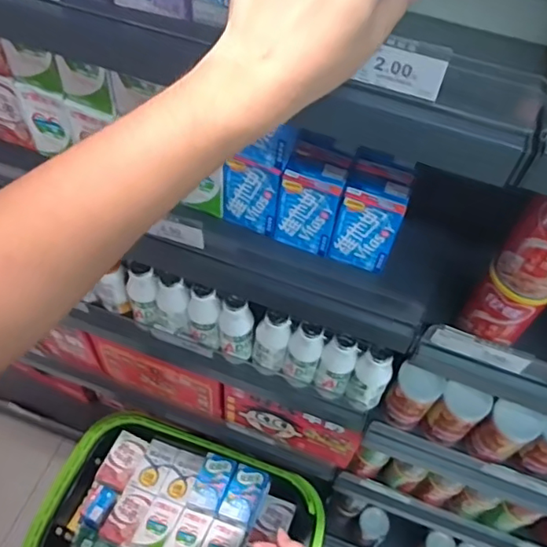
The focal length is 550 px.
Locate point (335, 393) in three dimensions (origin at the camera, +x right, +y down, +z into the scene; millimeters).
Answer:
(94, 180, 828)

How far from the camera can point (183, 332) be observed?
33.02 inches

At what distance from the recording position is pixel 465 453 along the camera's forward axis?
33.62 inches

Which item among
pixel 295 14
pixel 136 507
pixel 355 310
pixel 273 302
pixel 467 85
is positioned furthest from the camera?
pixel 136 507

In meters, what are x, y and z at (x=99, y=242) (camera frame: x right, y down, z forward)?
(-0.095, -0.017, 0.301)

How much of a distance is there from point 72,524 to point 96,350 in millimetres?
400

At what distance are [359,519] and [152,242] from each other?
891 millimetres

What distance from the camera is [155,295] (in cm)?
80.0

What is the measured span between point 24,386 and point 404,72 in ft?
4.424

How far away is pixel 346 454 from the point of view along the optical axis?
1017 mm

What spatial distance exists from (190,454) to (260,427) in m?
0.235

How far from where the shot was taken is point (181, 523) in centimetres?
107.9

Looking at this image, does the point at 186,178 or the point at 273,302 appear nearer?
the point at 186,178

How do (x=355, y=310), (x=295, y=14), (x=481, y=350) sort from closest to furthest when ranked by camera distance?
(x=295, y=14) → (x=481, y=350) → (x=355, y=310)

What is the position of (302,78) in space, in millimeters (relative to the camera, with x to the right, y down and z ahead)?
(16, -107, 303)

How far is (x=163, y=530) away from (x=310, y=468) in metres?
0.309

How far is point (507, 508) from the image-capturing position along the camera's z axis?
0.984 m

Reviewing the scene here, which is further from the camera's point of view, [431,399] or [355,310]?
[431,399]

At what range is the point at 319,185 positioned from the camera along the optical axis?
56.7cm

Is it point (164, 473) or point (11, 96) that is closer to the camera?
point (11, 96)

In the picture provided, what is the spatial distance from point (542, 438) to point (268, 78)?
2.224ft

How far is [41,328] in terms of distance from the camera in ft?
1.024

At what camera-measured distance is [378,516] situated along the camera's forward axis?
1.262m
